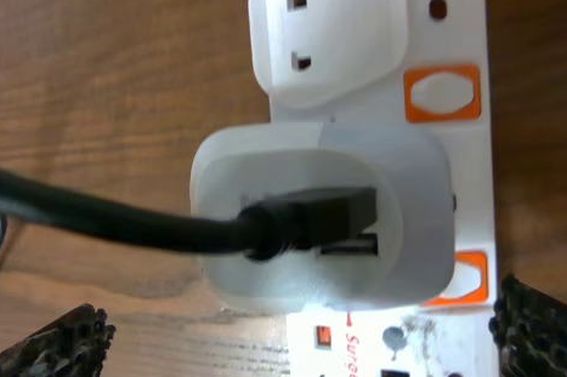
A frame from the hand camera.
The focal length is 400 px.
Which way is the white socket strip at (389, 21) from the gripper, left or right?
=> Right
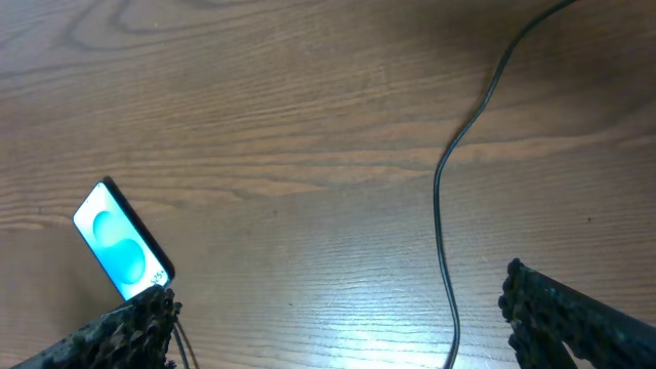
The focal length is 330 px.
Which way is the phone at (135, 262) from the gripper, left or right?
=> Left
